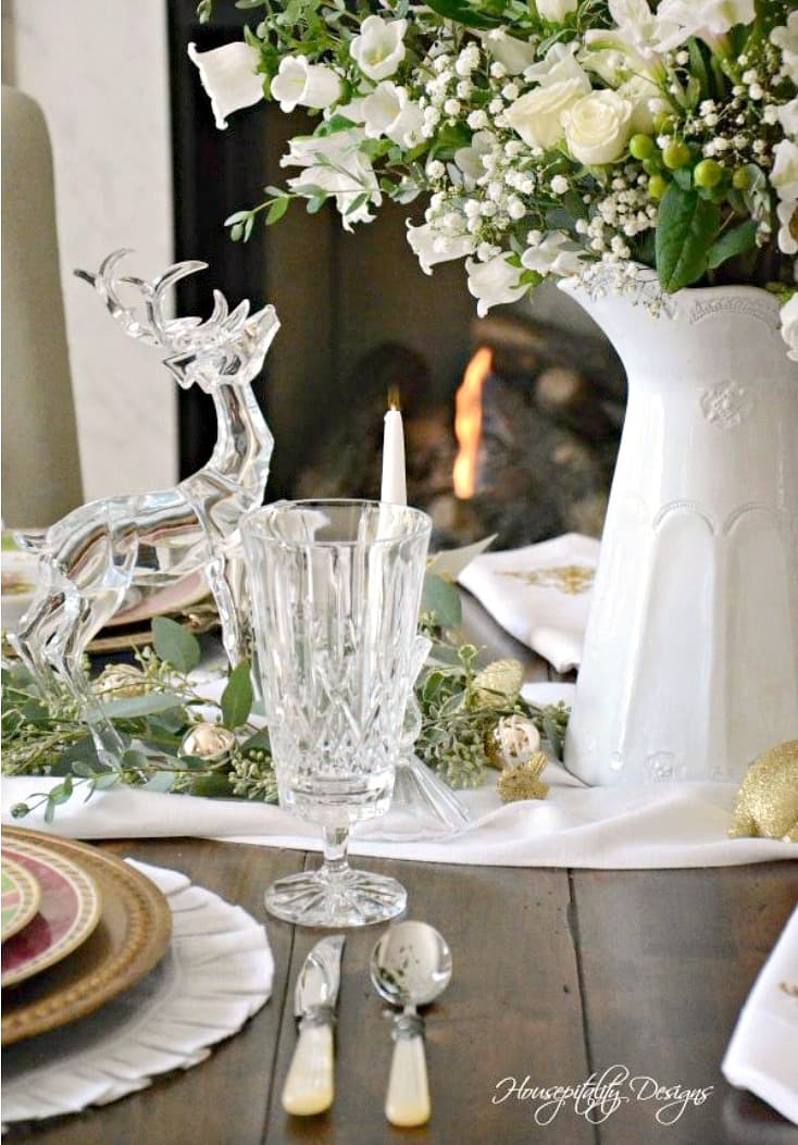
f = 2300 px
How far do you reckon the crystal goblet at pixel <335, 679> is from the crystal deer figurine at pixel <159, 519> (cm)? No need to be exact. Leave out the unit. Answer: 24
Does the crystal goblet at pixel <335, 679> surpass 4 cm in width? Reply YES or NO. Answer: YES
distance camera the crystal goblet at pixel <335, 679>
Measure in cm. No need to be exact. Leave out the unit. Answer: 111
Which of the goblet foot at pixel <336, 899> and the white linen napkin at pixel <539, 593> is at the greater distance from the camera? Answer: white linen napkin
